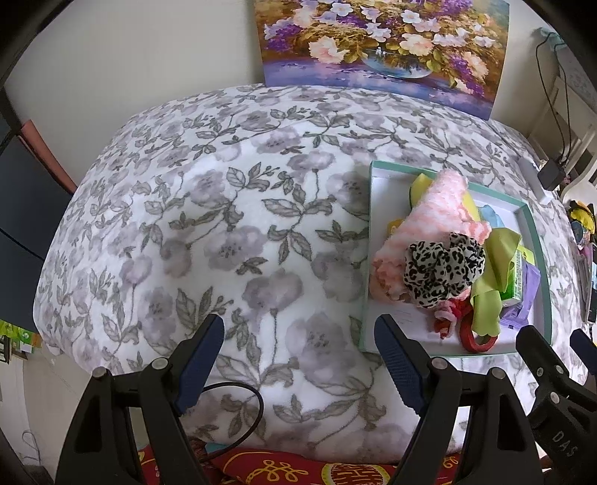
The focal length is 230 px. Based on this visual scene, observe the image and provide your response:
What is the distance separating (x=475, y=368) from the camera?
0.178 meters

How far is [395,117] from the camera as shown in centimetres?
34.2

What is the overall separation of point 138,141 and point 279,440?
25.56 inches

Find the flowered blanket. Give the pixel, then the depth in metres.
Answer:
(223,223), 0.281 metres

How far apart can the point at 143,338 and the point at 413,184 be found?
38.0cm

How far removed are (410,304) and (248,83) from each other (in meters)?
0.639

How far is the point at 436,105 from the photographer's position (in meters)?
0.382

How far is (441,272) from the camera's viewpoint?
154 mm

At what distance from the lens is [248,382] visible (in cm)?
20.0

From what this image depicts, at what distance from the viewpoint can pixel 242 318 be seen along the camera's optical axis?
230mm

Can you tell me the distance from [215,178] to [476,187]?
39.4cm

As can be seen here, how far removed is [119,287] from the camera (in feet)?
0.837

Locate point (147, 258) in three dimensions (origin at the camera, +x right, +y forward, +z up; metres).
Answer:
(-0.210, 0.270, -0.003)

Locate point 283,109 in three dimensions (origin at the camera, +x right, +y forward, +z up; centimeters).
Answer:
(-2.8, 38.7, 29.1)

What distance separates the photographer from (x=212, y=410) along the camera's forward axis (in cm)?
18.6

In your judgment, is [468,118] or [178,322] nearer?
[178,322]

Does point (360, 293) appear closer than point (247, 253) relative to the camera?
Yes

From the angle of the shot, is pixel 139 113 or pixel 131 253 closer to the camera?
pixel 131 253
